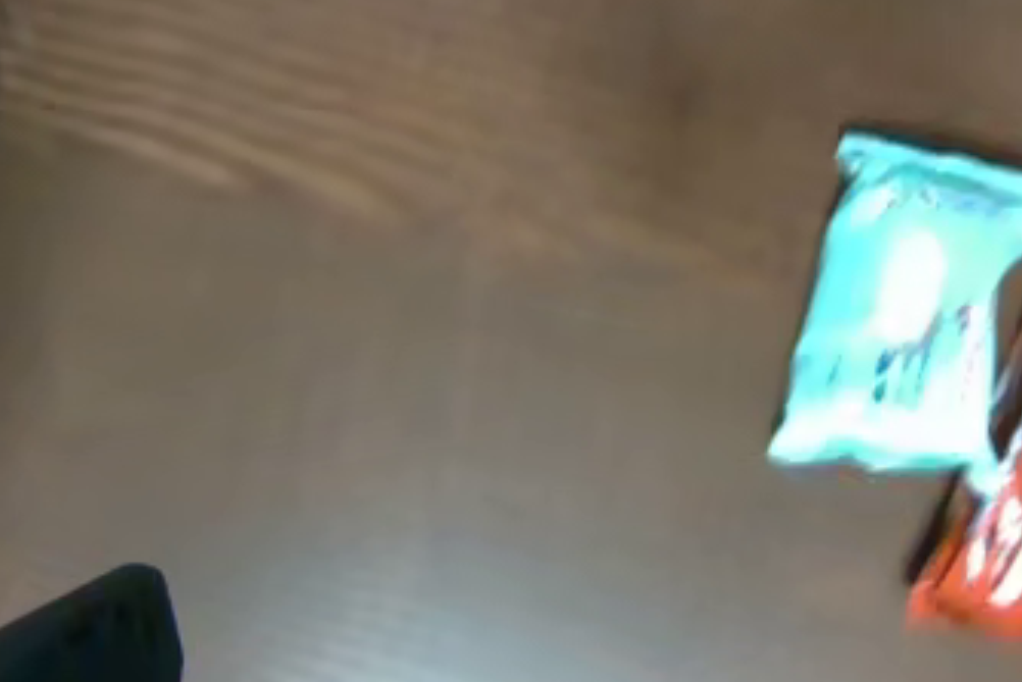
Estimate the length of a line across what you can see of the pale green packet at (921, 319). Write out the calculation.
Real span ≈ 12.1 cm
Edges: (887, 470), (959, 154)
Apparent span = sqrt((959 - 887)^2 + (470 - 154)^2) = 324 px
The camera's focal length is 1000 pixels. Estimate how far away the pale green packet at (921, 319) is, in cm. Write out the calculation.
Distance = focal length * real span / apparent span = 1000 * 12.1 / 324 = 37.3 cm
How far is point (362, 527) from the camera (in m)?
0.365
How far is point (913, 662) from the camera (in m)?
0.370
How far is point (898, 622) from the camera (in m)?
0.372
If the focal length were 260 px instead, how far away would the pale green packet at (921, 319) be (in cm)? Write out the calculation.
Distance = focal length * real span / apparent span = 260 * 12.1 / 324 = 9.7 cm
